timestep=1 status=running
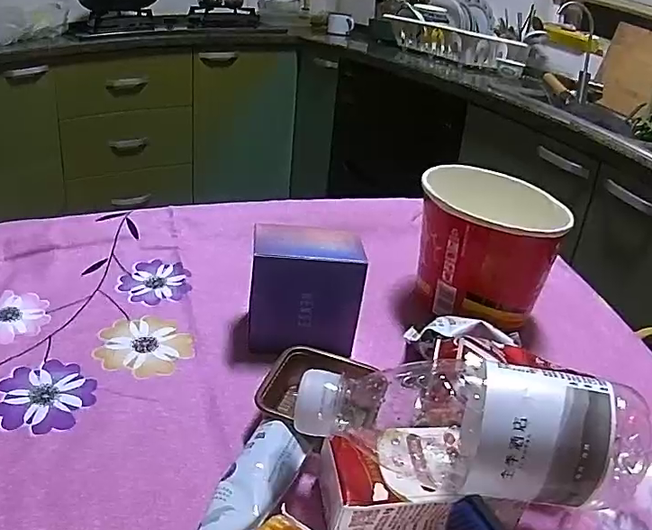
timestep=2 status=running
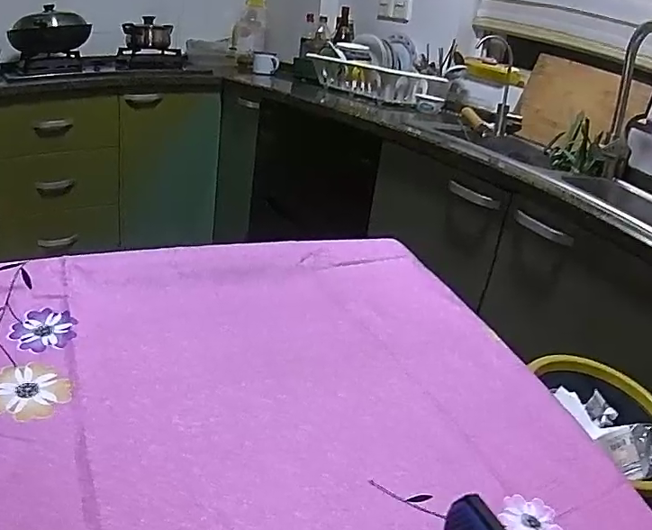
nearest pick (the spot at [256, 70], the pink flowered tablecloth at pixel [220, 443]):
the pink flowered tablecloth at pixel [220, 443]
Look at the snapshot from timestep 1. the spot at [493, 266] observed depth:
0.415 m
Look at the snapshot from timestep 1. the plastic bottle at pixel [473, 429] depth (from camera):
0.232 m
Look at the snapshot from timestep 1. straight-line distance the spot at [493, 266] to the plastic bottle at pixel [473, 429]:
0.205 m
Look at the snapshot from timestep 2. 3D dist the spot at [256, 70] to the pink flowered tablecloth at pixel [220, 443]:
2.038 m
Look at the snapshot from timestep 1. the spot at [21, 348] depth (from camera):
0.361 m
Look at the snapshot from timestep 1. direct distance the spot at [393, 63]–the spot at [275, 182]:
0.820 m
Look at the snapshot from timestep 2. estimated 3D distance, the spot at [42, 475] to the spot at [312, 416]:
0.202 m
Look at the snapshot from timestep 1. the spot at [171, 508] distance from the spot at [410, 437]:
0.133 m
